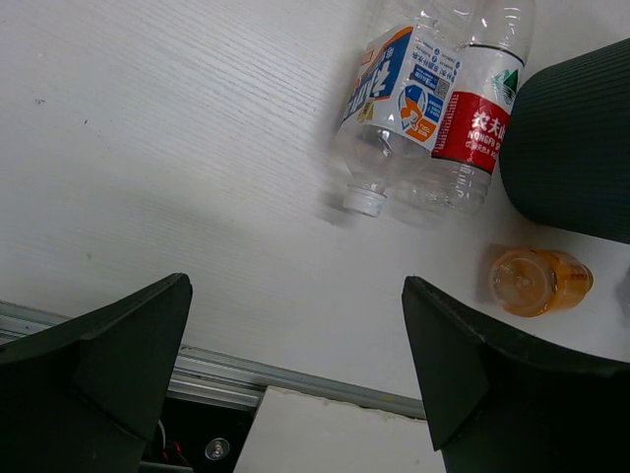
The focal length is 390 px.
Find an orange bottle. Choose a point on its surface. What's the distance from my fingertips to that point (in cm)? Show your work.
Where the fingertips would meet: pixel (293, 283), depth: about 14.9 cm
Orange bottle: pixel (535, 283), depth: about 34.7 cm
Ahead = object depth - fingertip depth = 34.7 - 14.9 = 19.8 cm
Right of the fingertips: about 21.1 cm
Down from the fingertips: about 2.2 cm
Distance = sqrt(ahead^2 + right^2 + down^2) = sqrt(19.8^2 + 21.1^2 + 2.2^2) = 29.0 cm
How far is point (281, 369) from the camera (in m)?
0.338
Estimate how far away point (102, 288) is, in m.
0.279
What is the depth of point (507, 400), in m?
0.071
